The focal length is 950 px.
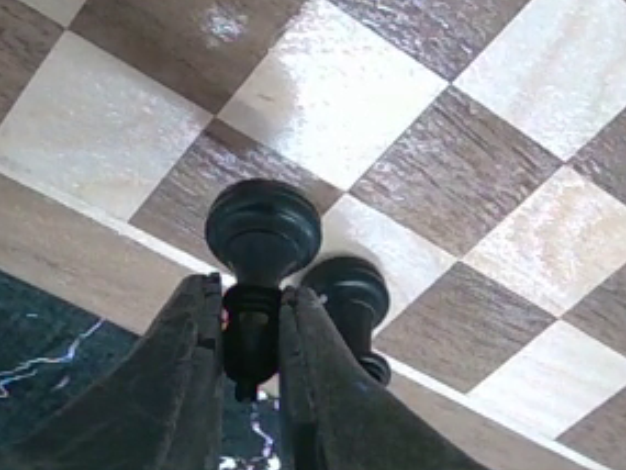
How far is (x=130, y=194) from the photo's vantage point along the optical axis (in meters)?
0.179

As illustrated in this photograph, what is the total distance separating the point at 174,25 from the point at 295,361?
73 mm

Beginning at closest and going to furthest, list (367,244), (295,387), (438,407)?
(295,387)
(367,244)
(438,407)

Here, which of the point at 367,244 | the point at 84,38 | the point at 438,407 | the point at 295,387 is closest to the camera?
the point at 295,387

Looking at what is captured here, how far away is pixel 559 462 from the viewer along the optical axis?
24.6 cm

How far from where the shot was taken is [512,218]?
0.192 metres

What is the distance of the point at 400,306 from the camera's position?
20.5cm

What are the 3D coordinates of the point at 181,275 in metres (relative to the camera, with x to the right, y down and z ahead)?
(-0.027, 0.008, 0.194)

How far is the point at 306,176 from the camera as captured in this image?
18.1 cm

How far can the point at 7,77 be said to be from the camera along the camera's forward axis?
0.161 meters

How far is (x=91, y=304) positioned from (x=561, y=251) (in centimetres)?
9.8

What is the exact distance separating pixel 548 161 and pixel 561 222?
0.016 m

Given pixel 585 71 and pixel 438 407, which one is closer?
pixel 585 71

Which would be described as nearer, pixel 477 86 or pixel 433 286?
pixel 477 86

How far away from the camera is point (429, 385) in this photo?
222 millimetres

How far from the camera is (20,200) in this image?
7.00 inches

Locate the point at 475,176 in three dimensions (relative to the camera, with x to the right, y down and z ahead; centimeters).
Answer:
(3.1, -1.1, 18.5)

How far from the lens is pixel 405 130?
0.578ft

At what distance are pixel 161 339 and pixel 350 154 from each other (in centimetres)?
7.4

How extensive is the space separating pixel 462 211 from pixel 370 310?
0.027 meters

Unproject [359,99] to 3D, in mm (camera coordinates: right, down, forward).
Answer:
(8, -24, 171)

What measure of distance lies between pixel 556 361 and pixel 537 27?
8.7 centimetres
